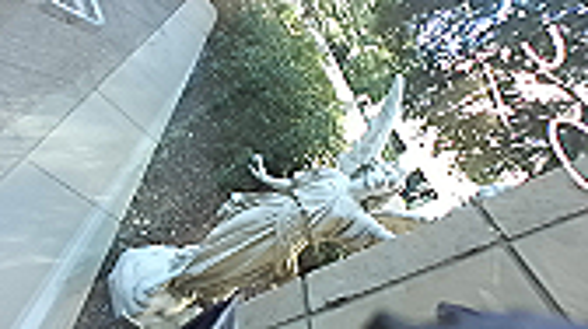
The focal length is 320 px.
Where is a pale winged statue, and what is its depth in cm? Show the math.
Location: (166, 278)
Edge pixels: (116, 311), (382, 164)
Span in the image = sqrt((382 - 116)^2 + (311 - 164)^2) = 304 px
Real span ≈ 119.4 cm
Distance from the camera = focal length * real span / span in the image = 320 * 119.4 / 304 = 125.7 cm
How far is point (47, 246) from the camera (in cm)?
119.4
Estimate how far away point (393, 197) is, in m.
1.296
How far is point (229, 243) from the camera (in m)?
1.160
